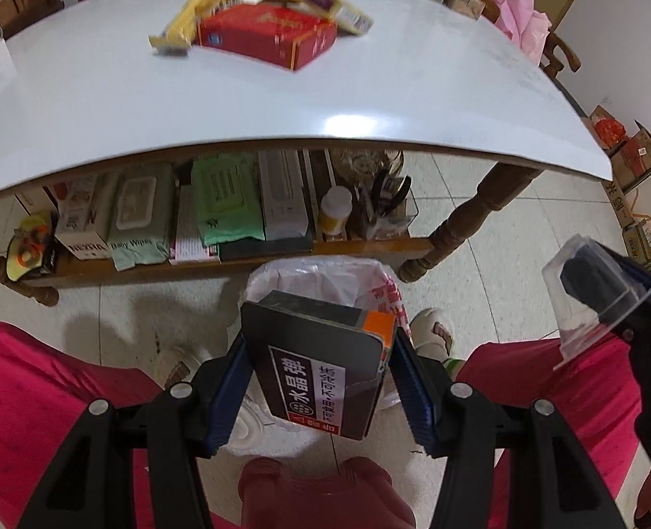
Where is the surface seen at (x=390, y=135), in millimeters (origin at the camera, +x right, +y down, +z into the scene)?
(39, -77, 161)

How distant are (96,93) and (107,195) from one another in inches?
12.06

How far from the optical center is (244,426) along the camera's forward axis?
1.582 ft

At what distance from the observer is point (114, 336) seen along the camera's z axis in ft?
1.736

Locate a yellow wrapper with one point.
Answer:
(194,14)

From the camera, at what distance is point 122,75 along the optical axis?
144mm

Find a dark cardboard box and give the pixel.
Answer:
[317,368]

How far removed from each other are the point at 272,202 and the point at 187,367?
349 millimetres

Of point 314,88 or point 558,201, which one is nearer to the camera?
point 314,88

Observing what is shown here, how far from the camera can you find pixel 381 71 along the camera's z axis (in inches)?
7.03

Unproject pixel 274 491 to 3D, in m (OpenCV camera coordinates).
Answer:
(-0.078, 0.358, 0.360)

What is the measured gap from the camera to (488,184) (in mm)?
381

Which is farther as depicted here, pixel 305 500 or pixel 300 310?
pixel 305 500

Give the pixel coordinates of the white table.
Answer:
(372,94)

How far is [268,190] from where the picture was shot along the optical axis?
0.451 meters

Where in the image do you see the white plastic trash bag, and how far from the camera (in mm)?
[319,279], 451 mm

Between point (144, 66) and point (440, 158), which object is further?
point (440, 158)

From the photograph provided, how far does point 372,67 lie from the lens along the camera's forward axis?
179 millimetres

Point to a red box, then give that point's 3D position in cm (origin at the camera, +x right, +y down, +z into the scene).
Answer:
(271, 33), at (-3.3, -14.3, 14.0)

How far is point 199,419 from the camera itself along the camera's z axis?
2.63 inches

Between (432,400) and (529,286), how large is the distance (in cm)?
94.6

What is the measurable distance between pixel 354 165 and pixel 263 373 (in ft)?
1.626
